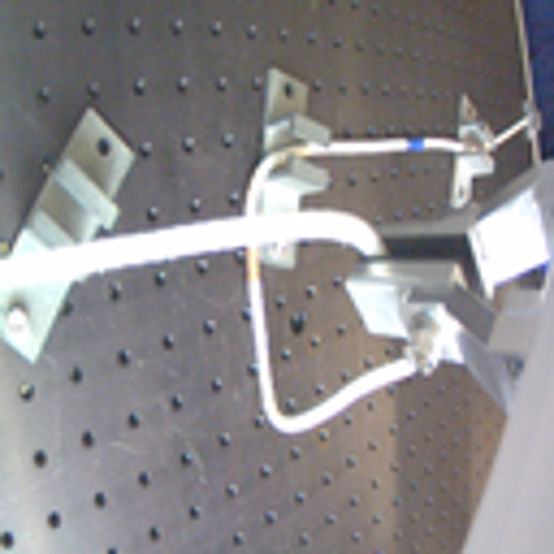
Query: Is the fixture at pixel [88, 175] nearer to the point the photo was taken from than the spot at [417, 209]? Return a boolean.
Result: True
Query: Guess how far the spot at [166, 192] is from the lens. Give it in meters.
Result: 0.219 m.
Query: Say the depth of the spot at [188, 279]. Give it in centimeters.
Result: 22.7 cm.
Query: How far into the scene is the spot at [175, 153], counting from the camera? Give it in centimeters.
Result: 22.1 cm.
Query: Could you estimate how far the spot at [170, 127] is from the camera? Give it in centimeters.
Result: 21.9 cm.
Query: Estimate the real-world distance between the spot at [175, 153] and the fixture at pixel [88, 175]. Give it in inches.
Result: 1.8 in.
